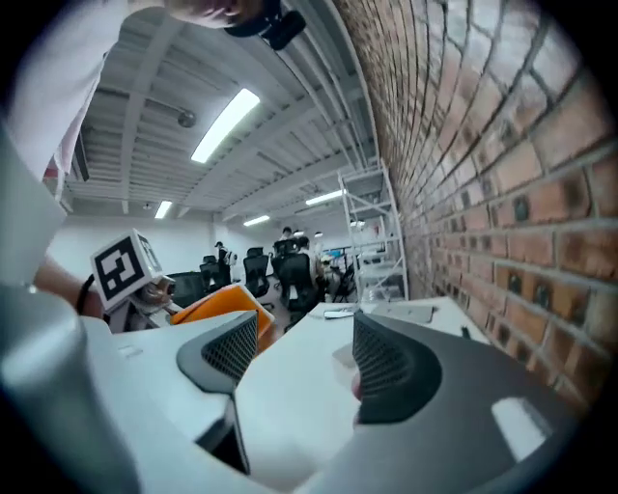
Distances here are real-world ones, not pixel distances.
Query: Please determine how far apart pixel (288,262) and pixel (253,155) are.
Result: 1.79 m
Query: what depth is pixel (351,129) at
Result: 1.69 m
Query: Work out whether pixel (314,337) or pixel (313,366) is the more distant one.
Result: pixel (314,337)
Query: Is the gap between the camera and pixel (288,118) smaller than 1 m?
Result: no
